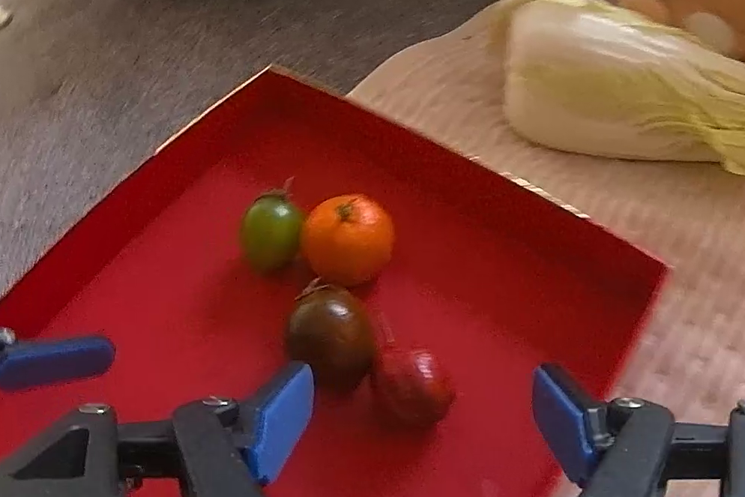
From where the picture was taken, the dark round fruit @ (330, 333) is about 204 mm away.
Width-wise, the orange comes in at 41 mm.
In the real scene, the dark round fruit @ (330, 333) and the orange @ (346, 242) are separated by 46 mm, point to point.
In this image, the depth of the orange is roughly 235 mm.
